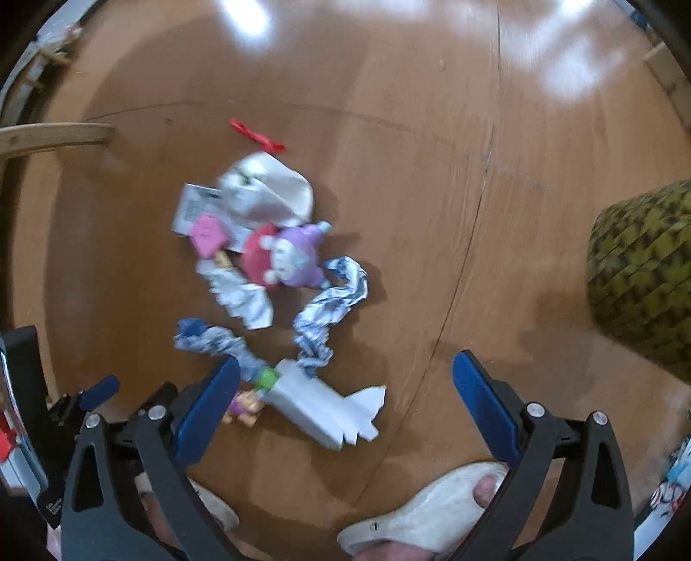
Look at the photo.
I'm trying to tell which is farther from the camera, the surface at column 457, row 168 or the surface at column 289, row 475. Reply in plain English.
Looks like the surface at column 289, row 475.
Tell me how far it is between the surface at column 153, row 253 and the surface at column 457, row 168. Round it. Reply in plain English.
approx 36 cm
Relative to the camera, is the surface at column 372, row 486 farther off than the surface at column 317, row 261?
yes
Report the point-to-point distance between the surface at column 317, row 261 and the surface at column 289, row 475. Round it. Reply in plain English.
I get 28 cm.
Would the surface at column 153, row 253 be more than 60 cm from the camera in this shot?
no
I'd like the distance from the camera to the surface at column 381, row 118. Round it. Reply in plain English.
It's roughly 23 cm from the lens.
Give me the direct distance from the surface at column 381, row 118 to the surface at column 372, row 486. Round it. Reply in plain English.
Roughly 43 cm.
